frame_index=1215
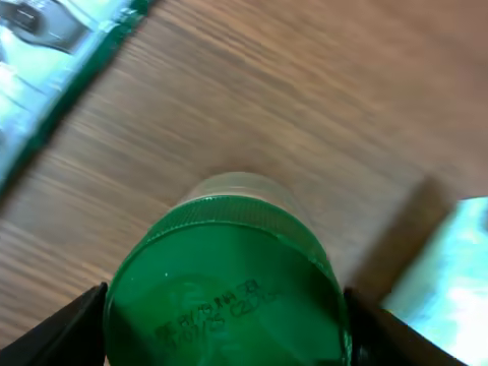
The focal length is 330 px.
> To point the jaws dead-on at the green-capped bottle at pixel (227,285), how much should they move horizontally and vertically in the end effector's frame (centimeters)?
Slide 0.1 centimeters right and 1.5 centimeters up.
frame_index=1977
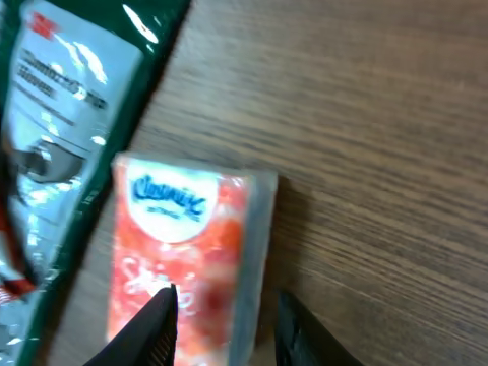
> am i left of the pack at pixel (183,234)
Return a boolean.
False
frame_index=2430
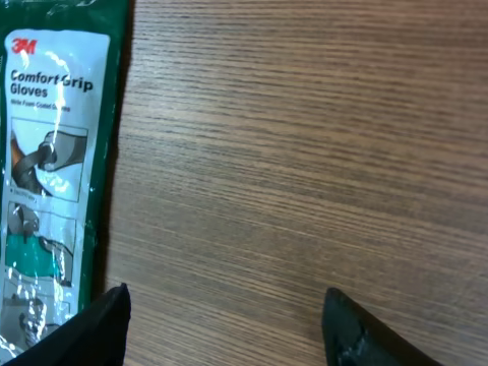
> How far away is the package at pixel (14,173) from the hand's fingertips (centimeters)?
I'd put it at 15.1 centimeters.
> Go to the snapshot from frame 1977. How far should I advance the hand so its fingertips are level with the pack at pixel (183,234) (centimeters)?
Something like 1.9 centimeters.
